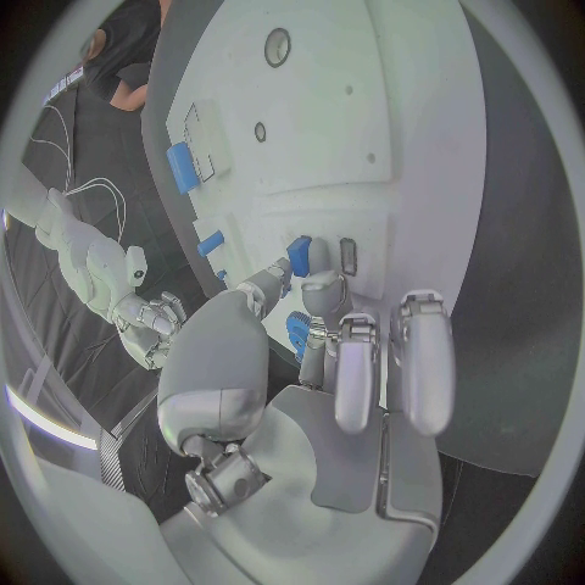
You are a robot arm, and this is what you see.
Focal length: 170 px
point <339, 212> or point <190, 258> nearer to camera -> point <339, 212>
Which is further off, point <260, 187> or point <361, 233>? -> point <260, 187>
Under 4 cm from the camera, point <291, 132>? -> no
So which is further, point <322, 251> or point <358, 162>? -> point <322, 251>
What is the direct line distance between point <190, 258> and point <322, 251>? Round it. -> 58 cm
